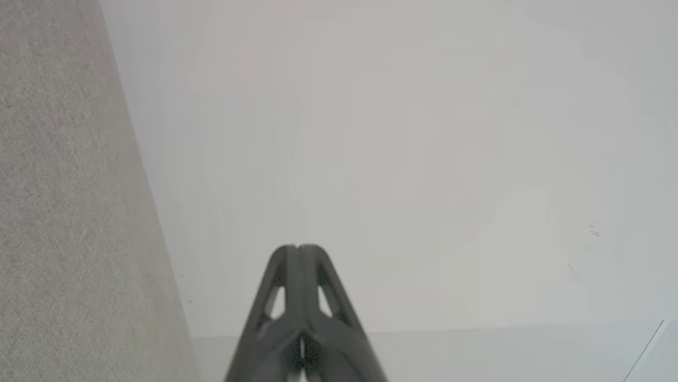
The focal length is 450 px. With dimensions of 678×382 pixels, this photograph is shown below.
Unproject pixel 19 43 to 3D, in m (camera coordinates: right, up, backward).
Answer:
(-0.167, 0.077, -0.217)

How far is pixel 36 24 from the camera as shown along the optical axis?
234 millimetres

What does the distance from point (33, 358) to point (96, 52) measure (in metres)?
0.21

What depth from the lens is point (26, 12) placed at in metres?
0.22

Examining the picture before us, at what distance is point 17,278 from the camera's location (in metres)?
0.20

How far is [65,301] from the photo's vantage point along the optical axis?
245 mm

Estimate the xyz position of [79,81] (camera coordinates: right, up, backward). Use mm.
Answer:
(-171, 73, -279)

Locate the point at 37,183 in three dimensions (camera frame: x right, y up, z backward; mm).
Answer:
(-162, 4, -225)

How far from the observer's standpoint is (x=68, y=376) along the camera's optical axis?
244mm

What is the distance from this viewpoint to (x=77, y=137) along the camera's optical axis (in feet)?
0.89

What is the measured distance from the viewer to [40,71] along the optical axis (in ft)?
0.77

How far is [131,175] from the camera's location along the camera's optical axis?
36.2cm

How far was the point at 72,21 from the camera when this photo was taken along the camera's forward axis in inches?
10.88
